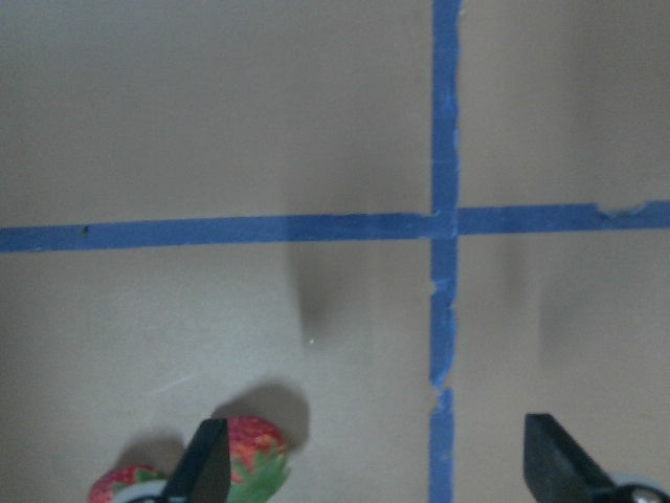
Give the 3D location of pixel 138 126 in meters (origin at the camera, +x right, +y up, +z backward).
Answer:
(-0.074, 0.048, -0.182)

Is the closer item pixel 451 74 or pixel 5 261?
pixel 451 74

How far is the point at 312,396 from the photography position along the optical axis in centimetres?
19.3

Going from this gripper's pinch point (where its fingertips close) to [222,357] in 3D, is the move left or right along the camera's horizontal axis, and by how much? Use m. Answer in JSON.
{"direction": "left", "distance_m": 0.058}

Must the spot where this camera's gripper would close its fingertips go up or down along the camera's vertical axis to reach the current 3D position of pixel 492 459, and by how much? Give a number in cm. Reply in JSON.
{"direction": "down", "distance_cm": 2.4}

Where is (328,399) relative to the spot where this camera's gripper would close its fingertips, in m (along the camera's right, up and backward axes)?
(-0.015, 0.000, -0.032)

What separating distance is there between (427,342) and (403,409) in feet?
0.095

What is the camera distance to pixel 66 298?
195mm

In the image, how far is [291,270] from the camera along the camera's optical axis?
0.610ft

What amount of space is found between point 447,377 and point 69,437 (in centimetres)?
15.9

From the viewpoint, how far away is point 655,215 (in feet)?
0.568

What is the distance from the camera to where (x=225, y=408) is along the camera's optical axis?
19.6 cm

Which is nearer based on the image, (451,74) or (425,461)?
(451,74)

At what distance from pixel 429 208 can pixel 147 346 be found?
4.88 inches

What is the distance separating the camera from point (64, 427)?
203 mm

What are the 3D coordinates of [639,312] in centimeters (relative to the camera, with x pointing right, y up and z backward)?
(11.2, -2.2, -17.9)

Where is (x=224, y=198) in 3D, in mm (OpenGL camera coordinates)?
(-42, 21, -184)

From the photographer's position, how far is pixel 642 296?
0.584ft

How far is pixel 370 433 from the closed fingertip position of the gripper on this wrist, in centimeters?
3.6

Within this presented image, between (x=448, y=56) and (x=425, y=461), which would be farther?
(x=425, y=461)

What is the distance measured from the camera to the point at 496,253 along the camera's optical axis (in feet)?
0.588

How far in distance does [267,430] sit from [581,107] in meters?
0.164

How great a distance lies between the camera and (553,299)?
0.592ft

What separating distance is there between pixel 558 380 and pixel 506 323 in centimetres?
3.0
